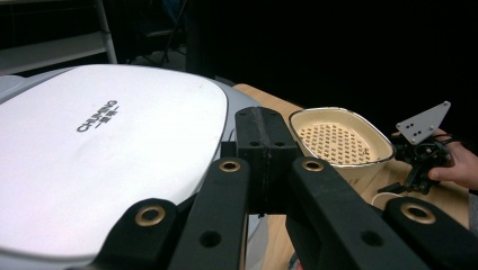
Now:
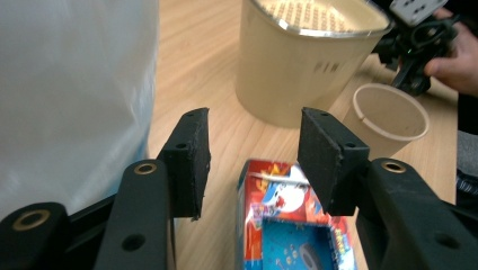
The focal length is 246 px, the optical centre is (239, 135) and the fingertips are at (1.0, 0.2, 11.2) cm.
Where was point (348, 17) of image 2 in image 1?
[364, 137]
